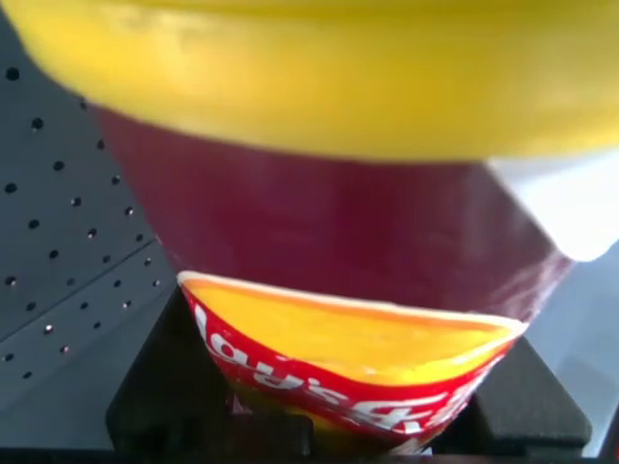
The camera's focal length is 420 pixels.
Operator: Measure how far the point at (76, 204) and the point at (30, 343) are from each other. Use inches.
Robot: 3.7 inches
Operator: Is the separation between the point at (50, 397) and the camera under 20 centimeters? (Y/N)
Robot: N
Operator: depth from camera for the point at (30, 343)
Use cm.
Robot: 24.8 centimeters
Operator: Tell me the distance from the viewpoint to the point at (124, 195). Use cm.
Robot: 25.2 centimeters
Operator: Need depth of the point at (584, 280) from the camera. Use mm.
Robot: 366 millimeters
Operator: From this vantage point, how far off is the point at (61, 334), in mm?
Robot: 264 millimeters
